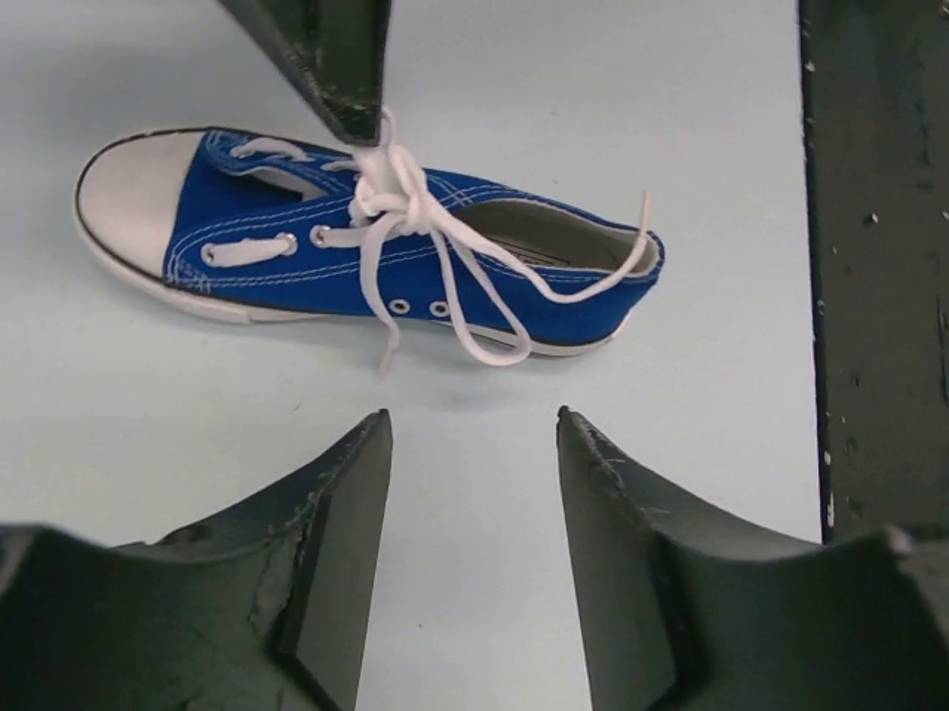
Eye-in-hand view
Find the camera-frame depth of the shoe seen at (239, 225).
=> approx. 0.233 m
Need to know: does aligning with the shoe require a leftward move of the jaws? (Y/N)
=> Y
